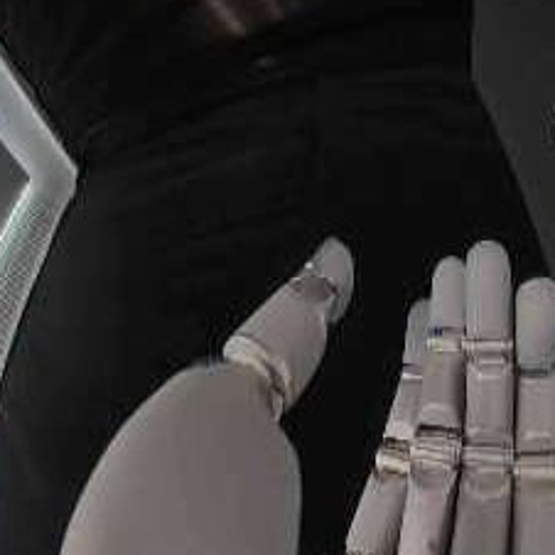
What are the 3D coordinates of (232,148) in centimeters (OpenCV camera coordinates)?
(-16.7, -37.4, 120.3)

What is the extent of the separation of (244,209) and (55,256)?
121.3 centimetres

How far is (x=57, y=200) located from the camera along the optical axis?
1827mm

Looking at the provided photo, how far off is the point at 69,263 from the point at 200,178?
767 mm

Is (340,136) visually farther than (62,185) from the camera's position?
No

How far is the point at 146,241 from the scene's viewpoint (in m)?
1.185

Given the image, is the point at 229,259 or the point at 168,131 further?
the point at 168,131

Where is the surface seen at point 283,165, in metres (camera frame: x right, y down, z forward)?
(0.015, -0.277, 1.034)

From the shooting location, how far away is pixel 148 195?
133.5 cm

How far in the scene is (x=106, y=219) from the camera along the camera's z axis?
4.709 ft

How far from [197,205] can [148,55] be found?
2.517ft

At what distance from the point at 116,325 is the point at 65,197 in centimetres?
123.1

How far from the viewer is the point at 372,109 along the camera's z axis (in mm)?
995

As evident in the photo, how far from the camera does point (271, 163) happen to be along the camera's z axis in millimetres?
1063

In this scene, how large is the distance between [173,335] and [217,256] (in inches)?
8.53

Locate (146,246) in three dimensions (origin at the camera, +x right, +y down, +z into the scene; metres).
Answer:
(-0.467, -0.101, 1.173)

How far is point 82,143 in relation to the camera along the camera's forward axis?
6.100 feet

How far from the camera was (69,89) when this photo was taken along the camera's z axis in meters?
1.631

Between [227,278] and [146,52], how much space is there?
1087 mm

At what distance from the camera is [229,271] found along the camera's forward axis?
926 millimetres

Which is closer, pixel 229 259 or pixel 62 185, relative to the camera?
pixel 229 259
